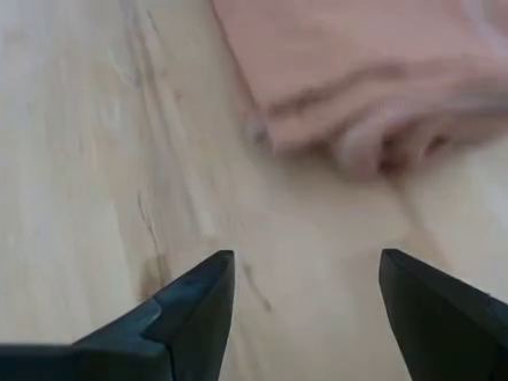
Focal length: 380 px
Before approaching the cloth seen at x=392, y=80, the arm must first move two inches to the right and two inches up.
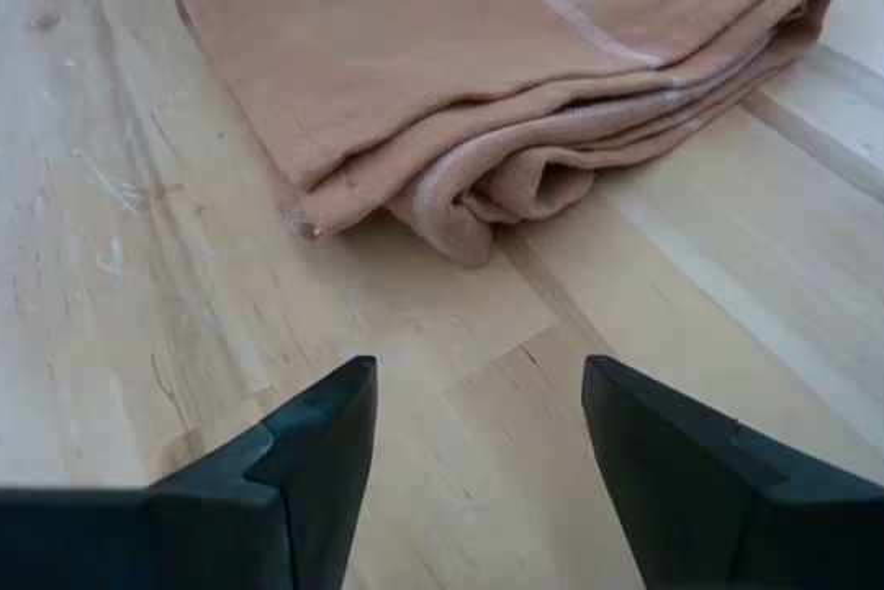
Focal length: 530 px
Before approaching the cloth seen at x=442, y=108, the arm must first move zero inches to the left and two inches up.
